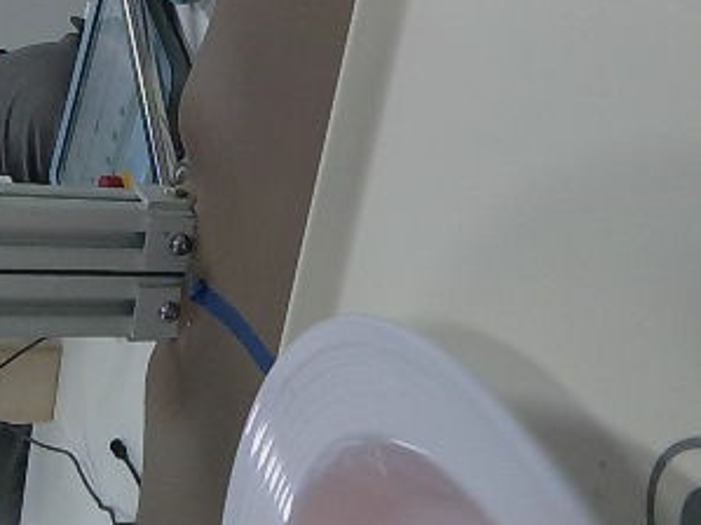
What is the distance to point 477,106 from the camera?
29.2 centimetres

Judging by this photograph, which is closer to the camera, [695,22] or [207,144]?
[695,22]

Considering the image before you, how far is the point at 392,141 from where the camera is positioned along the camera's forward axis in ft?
1.090

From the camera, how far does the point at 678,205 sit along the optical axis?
227mm

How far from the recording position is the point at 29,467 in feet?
4.076

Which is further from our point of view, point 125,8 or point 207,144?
point 125,8

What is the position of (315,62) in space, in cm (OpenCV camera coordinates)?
(-1.2, -7.2, 38.3)

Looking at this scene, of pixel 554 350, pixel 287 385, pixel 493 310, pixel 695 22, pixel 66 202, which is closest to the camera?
pixel 695 22

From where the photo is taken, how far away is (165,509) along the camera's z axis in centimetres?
50.9

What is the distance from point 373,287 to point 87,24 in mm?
712

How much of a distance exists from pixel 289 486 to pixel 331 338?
0.050 meters

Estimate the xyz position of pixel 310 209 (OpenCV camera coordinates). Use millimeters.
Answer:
(-13, -17, 355)

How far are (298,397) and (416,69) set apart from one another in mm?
103

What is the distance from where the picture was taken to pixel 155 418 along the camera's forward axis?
522 mm

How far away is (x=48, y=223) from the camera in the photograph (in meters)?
0.448

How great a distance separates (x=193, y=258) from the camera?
1.562 feet

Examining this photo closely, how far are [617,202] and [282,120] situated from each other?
18.8 centimetres

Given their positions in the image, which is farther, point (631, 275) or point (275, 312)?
point (275, 312)

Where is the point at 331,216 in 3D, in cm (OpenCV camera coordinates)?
(-0.6, -1.5, 35.3)

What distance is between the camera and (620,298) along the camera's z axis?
0.797ft

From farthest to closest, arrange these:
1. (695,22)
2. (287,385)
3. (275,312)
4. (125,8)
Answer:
(125,8) → (275,312) → (287,385) → (695,22)

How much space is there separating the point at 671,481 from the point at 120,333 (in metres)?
0.300

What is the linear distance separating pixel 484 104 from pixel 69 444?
87.5 cm
